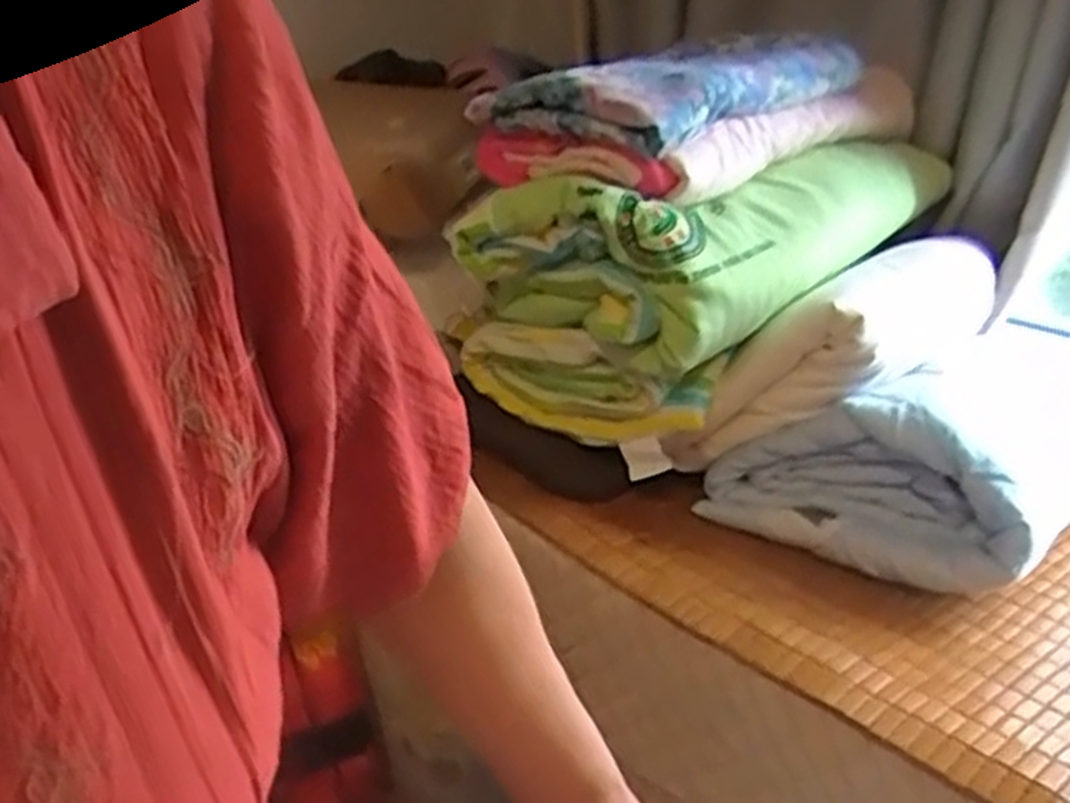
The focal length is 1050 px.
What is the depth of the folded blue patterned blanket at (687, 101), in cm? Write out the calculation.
Edge pixels: (475, 121), (857, 51)
Actual size ≈ 41.7 cm
Apparent size = √((857 - 475)² + (121 - 51)²) = 388 px
Distance = focal length × actual size / apparent size = 1050 × 41.7 / 388 = 112.8 cm
